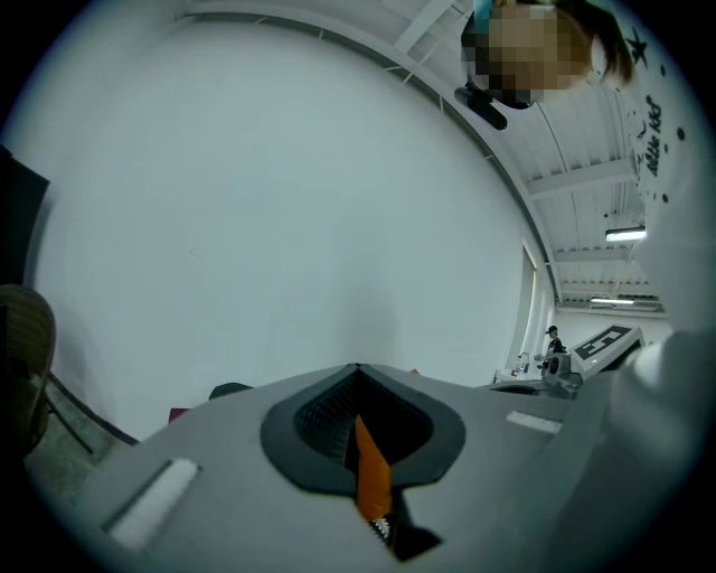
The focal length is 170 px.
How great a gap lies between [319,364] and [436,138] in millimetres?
1446

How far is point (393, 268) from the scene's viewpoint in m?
0.690

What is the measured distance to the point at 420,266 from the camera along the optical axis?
0.750 metres

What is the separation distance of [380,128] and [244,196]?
74.4 centimetres

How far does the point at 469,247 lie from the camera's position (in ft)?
3.029

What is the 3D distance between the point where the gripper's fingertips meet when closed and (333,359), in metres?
0.533

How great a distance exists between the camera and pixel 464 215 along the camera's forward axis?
916 millimetres

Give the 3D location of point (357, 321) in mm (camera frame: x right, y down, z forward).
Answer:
(-1, 141, 624)

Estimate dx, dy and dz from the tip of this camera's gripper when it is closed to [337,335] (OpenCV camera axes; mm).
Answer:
(-81, 131, 481)

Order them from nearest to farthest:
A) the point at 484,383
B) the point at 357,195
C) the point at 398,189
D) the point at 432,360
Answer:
the point at 357,195
the point at 398,189
the point at 432,360
the point at 484,383

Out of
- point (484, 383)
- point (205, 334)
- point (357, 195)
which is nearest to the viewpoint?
point (205, 334)

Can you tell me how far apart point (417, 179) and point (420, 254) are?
0.400 metres

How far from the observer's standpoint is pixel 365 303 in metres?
0.637

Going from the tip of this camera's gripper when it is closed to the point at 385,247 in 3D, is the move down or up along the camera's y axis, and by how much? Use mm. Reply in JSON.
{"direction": "up", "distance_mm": 202}

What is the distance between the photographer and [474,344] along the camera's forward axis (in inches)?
38.09

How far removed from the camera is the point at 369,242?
2.122ft

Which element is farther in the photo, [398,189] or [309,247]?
[398,189]

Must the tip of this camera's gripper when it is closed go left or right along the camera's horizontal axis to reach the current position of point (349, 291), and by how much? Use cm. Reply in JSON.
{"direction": "left", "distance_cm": 3.7}

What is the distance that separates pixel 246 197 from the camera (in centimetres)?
46.3

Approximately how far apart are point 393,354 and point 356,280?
36.1 cm

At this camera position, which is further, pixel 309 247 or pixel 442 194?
pixel 442 194

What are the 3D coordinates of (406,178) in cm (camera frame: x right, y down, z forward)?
(23.9, -51.8, 72.9)

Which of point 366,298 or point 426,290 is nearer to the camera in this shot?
point 366,298

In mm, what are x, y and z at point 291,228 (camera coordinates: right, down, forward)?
(-221, -186, 528)

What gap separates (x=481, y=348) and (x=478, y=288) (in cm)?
45.3

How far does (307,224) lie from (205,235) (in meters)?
0.338

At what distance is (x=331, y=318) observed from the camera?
58.5 cm
